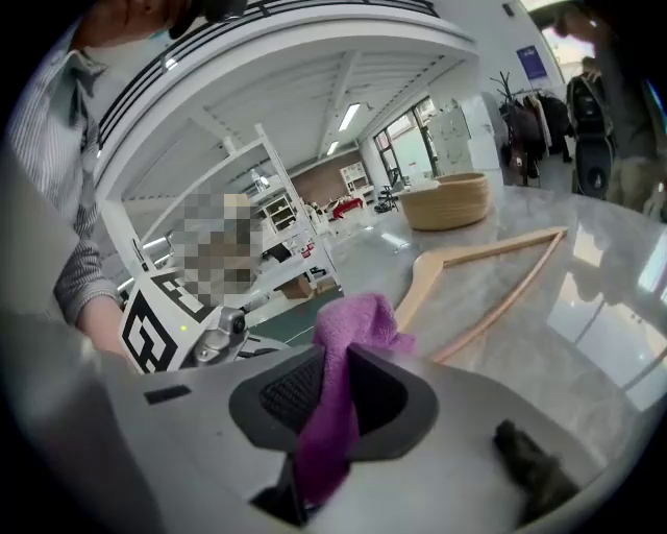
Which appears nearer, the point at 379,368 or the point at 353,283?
the point at 379,368

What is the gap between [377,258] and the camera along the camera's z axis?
0.32 metres

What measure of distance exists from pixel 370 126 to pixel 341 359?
19.656 feet

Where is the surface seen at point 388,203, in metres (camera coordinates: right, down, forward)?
(1.542, -1.949, 4.503)

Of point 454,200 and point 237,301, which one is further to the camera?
point 237,301

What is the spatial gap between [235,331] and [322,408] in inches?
4.11

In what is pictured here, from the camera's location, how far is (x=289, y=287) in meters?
1.92

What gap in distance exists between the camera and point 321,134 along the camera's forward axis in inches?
140.13

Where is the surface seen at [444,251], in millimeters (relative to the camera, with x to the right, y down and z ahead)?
(170, -25, 223)

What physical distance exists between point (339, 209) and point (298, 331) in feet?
10.29

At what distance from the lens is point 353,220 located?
444.4 cm

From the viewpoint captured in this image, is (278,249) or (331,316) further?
(278,249)

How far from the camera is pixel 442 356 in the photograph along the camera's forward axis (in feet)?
0.38

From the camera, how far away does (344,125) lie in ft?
9.50

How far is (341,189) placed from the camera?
5271 mm

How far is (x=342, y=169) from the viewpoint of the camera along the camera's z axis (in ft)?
16.67

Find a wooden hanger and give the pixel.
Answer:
(419,284)

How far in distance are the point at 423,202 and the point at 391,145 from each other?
531.6 cm
